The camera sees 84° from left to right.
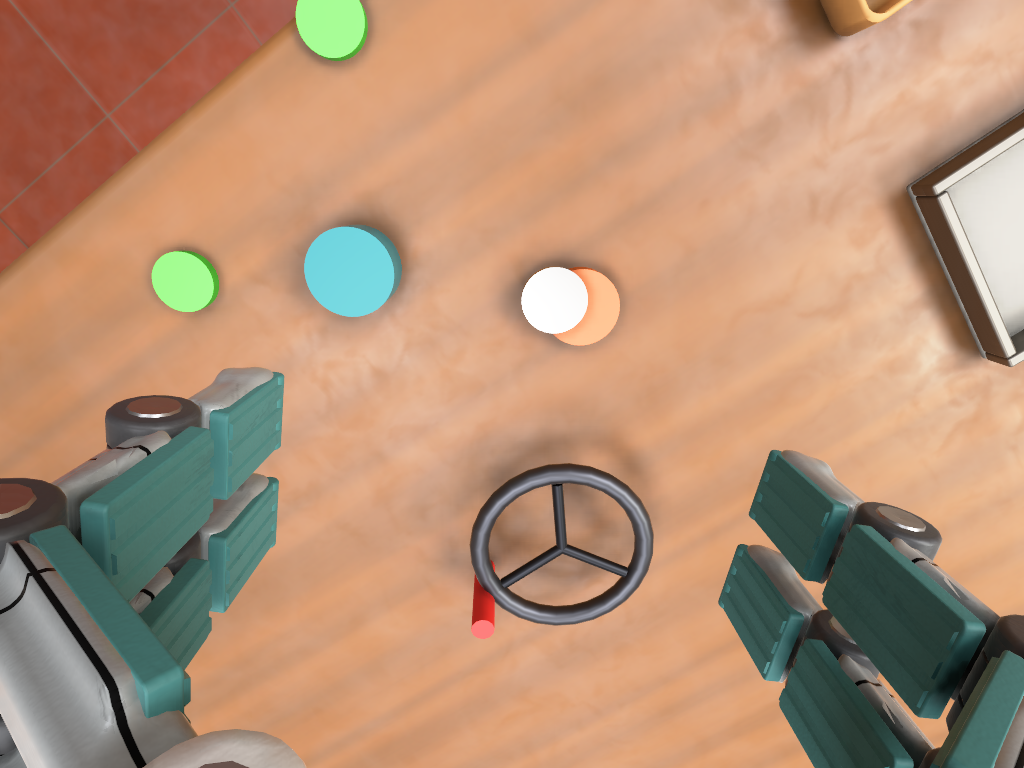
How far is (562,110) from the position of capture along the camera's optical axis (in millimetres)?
358

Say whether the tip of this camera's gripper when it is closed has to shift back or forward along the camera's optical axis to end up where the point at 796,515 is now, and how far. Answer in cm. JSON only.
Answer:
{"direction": "back", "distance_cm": 1.8}

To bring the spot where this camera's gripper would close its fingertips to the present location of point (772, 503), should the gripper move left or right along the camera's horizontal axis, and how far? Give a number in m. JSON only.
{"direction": "right", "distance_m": 0.062}

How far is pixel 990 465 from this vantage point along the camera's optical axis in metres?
0.444

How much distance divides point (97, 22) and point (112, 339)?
102.3cm

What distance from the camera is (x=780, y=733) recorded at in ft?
1.725

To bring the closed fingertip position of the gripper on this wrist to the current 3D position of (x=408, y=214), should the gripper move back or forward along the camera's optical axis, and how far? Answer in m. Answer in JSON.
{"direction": "forward", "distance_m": 0.229}

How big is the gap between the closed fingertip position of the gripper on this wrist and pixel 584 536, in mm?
328

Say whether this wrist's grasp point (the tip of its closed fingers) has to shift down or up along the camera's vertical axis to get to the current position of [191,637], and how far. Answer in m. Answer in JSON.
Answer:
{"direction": "down", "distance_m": 0.020}

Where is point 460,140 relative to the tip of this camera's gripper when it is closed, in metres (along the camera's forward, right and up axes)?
(0.216, -0.034, 0.184)

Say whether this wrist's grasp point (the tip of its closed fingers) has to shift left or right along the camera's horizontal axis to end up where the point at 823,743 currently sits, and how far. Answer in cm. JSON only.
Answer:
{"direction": "right", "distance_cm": 5.9}

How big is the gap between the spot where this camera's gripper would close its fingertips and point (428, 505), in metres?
0.311

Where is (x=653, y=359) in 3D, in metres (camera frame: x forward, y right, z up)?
(0.410, 0.102, 0.018)

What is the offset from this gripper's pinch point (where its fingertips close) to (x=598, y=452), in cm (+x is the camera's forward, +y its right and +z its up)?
(28.6, 6.4, -2.3)

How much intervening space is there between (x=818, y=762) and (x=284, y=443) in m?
0.390

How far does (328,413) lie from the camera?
417 millimetres

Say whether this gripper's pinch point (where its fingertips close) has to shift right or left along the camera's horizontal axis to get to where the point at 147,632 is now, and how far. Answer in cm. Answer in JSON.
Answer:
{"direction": "left", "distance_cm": 3.9}

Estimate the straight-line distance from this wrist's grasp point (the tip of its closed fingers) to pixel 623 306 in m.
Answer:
0.276

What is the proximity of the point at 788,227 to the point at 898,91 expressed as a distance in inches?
3.98

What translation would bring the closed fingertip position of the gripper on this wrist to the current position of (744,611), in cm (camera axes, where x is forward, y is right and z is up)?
(-0.2, 5.7, -2.9)
